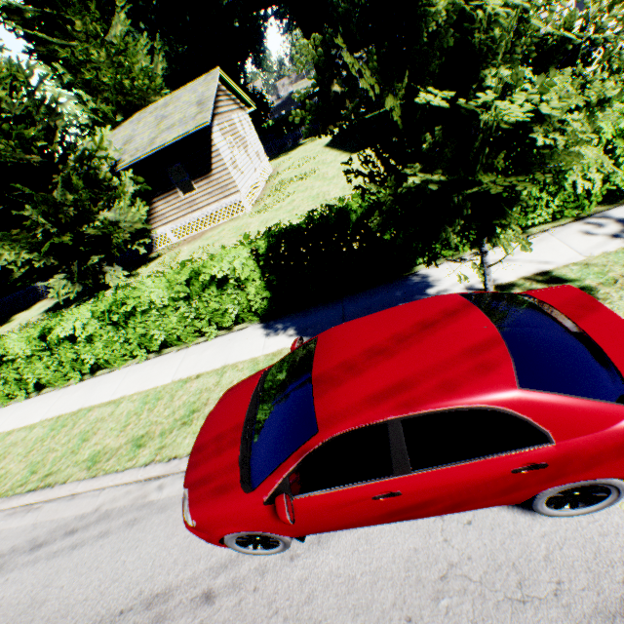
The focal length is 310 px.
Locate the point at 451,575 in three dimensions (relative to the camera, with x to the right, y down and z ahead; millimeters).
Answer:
(1245, 2348, 2777)

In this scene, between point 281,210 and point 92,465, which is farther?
point 281,210

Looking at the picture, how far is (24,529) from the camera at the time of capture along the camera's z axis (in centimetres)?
525

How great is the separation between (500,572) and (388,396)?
1.84 meters

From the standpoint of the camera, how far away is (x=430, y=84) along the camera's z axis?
2.41 m

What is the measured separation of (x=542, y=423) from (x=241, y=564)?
3.45 meters

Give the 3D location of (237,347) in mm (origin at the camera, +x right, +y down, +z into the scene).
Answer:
(-1638, 782, 6852)

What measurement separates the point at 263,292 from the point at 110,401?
4.34m

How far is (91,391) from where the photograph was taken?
7.92m

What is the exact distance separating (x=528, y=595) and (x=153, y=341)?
7861mm

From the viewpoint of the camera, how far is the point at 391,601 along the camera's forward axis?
2.80 meters

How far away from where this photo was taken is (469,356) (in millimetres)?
2545

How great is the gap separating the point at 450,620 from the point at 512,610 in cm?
49

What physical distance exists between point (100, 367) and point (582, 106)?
35.1 ft

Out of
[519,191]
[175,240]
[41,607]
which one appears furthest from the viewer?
[175,240]

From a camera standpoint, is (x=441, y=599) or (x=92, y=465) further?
(x=92, y=465)

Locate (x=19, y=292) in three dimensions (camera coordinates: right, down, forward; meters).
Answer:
(-19.57, -1.27, 20.91)

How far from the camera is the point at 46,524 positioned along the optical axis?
16.9ft

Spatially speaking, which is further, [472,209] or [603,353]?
[472,209]

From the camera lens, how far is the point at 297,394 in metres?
3.16

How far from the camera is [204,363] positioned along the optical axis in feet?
22.6

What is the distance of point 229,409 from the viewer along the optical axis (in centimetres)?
400

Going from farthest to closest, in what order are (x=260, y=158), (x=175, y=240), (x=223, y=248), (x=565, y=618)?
(x=260, y=158) > (x=175, y=240) > (x=223, y=248) > (x=565, y=618)
